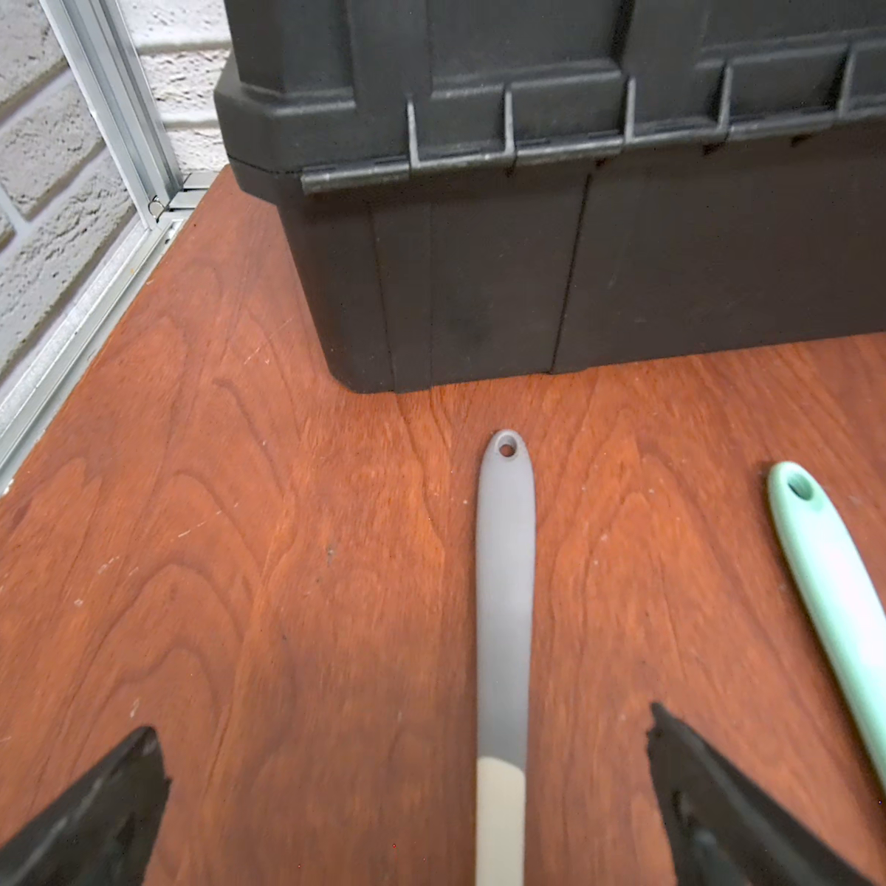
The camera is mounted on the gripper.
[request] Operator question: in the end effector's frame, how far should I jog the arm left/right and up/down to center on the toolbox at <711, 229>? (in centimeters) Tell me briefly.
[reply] You'd move 9.9 cm to the right and 7.7 cm up.
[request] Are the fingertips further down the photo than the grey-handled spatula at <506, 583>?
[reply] Yes.
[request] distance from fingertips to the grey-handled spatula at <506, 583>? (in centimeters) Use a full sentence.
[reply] Measured from the fingertips, the grey-handled spatula at <506, 583> is 7.5 cm away.
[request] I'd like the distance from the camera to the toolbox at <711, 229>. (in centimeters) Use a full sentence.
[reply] The camera is separated from the toolbox at <711, 229> by 16.4 cm.
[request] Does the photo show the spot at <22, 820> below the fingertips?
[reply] Yes.
